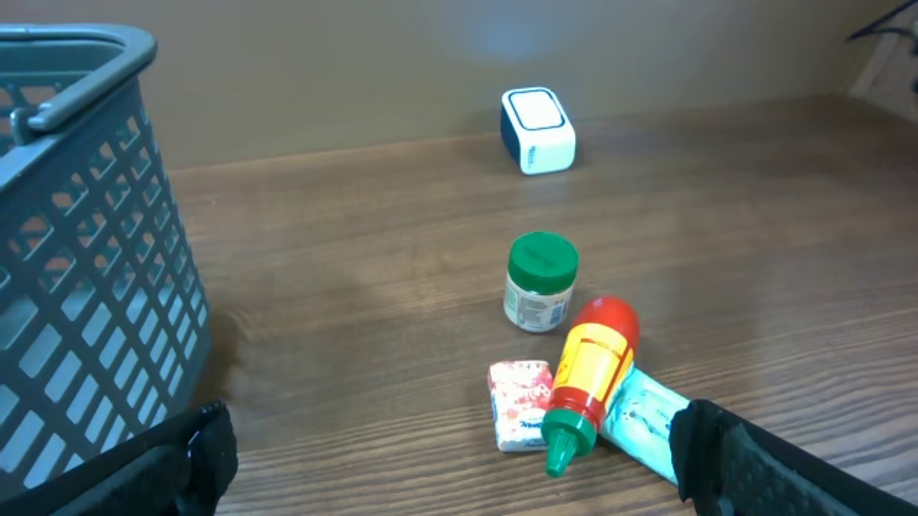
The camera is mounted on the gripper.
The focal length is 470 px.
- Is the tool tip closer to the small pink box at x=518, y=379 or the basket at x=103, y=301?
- The basket sits closer.
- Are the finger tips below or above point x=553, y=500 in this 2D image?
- The finger tips appear above point x=553, y=500 in the 2D image.
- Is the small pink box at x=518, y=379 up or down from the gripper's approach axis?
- In the gripper's own frame, pointing straight at the small pink box at x=518, y=379 requires the gripper to move down.
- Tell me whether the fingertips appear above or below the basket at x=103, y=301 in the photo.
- In the photo, the fingertips are below the basket at x=103, y=301.
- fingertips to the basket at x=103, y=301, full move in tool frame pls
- The TCP reaches the basket at x=103, y=301 after a tool-frame translation of 21.5 cm to the left, 7.3 cm down and 16.6 cm forward.
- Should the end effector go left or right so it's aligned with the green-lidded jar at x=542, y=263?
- That's right.
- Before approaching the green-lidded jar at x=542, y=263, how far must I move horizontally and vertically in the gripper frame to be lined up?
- Move the gripper 7.7 cm to the right and 12.4 cm down.
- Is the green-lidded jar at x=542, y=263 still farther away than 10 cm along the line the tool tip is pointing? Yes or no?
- yes
